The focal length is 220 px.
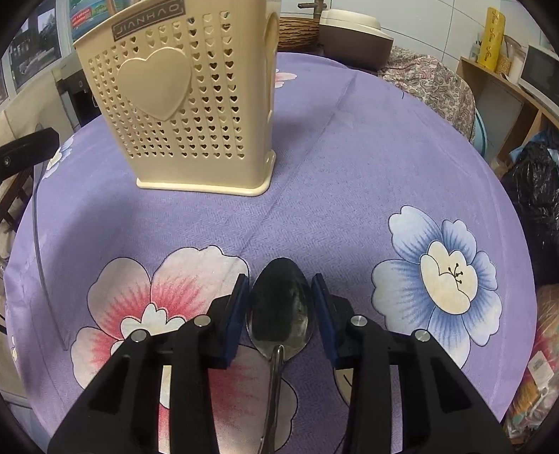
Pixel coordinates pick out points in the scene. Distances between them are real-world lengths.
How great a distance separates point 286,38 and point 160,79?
0.701 meters

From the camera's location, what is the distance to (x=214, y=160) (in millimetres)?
147

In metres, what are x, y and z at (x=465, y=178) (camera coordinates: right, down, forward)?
(0.235, -0.060, 0.196)

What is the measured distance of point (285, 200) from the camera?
168 mm

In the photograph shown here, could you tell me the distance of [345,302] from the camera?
9.6 centimetres

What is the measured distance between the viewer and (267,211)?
16.2 cm

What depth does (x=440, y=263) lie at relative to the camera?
0.136 metres

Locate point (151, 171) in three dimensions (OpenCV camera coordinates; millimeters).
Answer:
(-113, -49, 163)

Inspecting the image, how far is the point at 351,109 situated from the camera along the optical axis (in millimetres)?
268

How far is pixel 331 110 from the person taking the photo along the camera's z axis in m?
0.261

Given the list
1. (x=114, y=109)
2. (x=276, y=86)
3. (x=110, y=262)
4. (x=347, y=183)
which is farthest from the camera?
(x=276, y=86)

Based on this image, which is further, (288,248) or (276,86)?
(276,86)

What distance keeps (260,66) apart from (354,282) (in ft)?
0.456

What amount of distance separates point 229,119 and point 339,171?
11.2cm

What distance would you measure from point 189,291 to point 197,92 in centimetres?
12.1

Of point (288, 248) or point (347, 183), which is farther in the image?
point (347, 183)

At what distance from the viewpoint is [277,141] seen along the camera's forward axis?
8.42 inches
